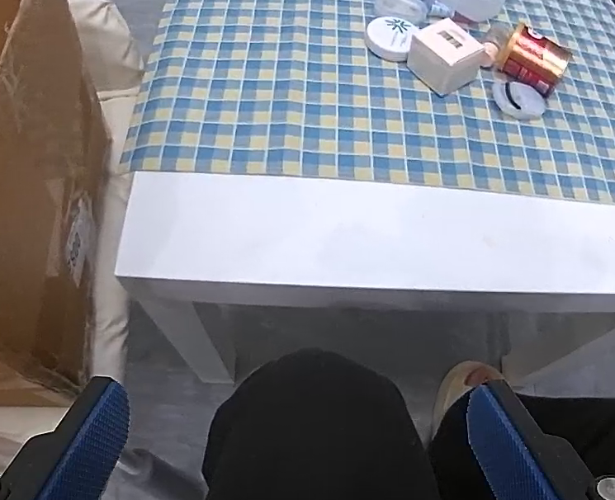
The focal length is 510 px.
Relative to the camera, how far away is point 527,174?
420 mm

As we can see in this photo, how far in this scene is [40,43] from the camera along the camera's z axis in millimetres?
273

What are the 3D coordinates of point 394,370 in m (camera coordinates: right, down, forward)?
(0.141, 0.196, 0.801)

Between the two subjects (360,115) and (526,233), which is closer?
(526,233)

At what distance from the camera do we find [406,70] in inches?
18.28

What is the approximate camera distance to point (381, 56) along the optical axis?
468mm

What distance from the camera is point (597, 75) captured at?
0.490 meters

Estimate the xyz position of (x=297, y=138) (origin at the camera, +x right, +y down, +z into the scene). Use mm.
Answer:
(-8, -94, 421)

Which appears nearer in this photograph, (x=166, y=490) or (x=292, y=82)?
(x=292, y=82)

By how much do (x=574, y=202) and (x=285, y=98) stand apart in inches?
10.86

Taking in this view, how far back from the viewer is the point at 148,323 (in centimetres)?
82.1

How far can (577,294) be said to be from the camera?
14.87 inches

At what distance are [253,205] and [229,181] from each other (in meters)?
0.030

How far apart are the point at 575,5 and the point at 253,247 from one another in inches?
21.19

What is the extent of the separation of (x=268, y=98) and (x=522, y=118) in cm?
24.2

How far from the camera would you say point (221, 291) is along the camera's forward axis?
38.1cm

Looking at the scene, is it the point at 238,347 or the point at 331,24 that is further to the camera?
the point at 238,347

